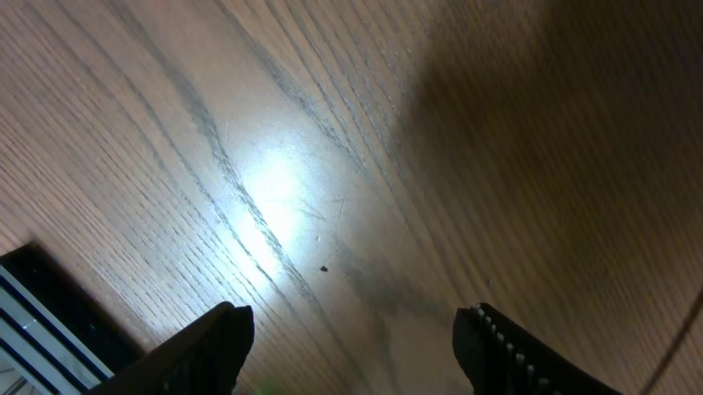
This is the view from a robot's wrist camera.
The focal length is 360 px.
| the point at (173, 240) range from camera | 214 millimetres |
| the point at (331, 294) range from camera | 214 millimetres |
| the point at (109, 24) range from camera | 179 millimetres |
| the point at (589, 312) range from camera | 199 millimetres |
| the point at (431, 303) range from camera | 208 millimetres |
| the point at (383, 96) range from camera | 175 millimetres |
